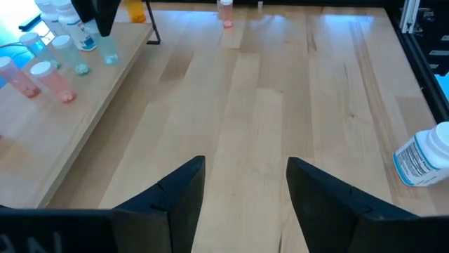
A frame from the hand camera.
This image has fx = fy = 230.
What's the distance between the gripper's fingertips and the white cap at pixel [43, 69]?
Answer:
342 millimetres
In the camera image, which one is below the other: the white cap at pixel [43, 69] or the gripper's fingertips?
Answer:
the gripper's fingertips
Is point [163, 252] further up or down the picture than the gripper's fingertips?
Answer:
down
